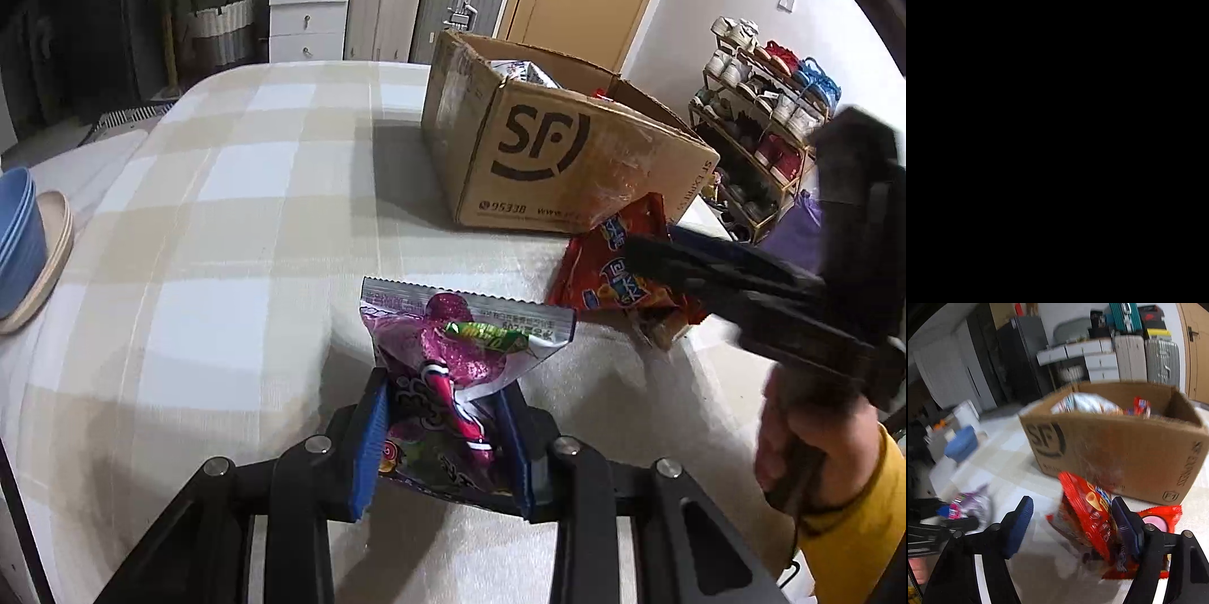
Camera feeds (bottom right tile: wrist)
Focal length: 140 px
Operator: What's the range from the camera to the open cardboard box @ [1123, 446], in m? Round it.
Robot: 0.12
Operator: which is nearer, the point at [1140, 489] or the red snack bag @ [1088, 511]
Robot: red snack bag @ [1088, 511]
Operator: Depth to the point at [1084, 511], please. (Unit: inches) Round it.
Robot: 4
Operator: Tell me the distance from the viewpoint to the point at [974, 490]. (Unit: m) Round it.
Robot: 0.28
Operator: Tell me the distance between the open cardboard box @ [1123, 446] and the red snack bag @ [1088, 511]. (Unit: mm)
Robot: 67
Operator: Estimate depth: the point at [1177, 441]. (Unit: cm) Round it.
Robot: 9
